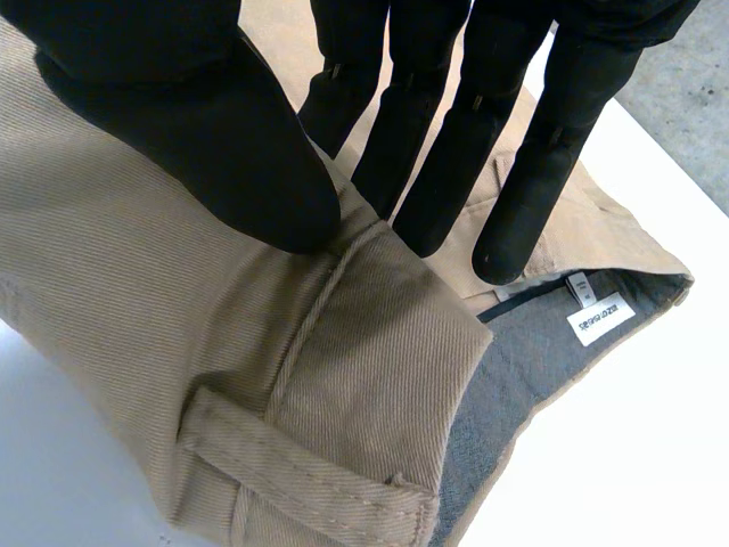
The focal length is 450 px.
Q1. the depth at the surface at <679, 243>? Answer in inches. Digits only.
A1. 16.1

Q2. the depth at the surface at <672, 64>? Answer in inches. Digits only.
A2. 22.5

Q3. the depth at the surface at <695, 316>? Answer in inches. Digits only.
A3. 13.0

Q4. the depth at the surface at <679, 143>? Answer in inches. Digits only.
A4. 23.3

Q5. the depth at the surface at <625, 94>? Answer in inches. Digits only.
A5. 24.1

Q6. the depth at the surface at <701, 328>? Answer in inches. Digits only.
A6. 12.8

